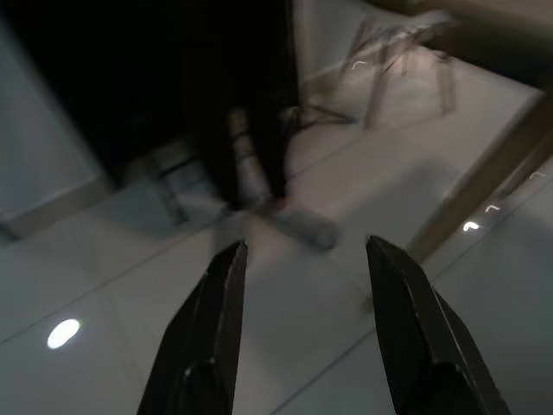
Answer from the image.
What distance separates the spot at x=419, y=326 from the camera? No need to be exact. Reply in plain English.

About 7 centimeters from the camera.

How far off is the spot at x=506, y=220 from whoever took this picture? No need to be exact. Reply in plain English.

Roughly 100 centimeters.

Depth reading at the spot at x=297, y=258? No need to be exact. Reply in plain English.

101 centimeters from the camera.

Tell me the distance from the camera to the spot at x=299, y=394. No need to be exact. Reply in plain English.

Around 81 centimeters.

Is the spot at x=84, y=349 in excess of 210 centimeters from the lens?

Nope

